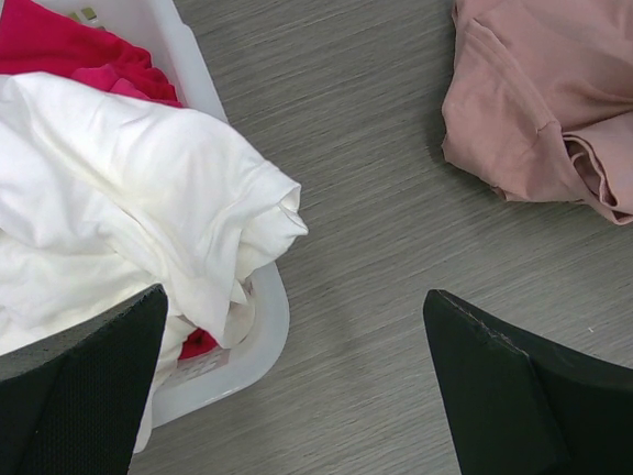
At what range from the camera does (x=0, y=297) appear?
0.195 m

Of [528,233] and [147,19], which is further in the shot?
[528,233]

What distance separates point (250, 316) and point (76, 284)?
3.55 inches

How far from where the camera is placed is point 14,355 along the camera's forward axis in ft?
0.287

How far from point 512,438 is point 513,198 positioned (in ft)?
0.796

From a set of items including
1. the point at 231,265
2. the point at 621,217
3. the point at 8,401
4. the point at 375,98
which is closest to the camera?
the point at 8,401

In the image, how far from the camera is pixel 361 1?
0.370 meters

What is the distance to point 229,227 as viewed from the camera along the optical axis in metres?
0.206

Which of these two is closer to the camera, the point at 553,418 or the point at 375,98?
the point at 553,418

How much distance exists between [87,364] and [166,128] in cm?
14.8

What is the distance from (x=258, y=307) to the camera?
0.733ft

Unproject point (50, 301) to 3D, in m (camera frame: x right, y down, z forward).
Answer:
(-0.126, 0.030, 0.199)

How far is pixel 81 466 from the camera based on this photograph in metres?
0.090

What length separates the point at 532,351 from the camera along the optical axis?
0.090 meters

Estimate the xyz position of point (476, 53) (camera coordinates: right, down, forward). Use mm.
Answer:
(113, -130, 307)

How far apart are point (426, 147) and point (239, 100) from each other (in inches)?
6.14

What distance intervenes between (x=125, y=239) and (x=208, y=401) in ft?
0.293

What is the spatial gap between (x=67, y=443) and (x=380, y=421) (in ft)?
0.814

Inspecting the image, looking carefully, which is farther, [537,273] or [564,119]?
[537,273]

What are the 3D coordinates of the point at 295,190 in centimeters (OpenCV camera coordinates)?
(-1.1, -2.4, 22.1)

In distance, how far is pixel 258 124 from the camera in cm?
34.8

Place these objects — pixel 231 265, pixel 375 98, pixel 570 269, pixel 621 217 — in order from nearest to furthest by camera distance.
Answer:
1. pixel 231 265
2. pixel 621 217
3. pixel 570 269
4. pixel 375 98

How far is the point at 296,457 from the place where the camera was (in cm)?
29.3
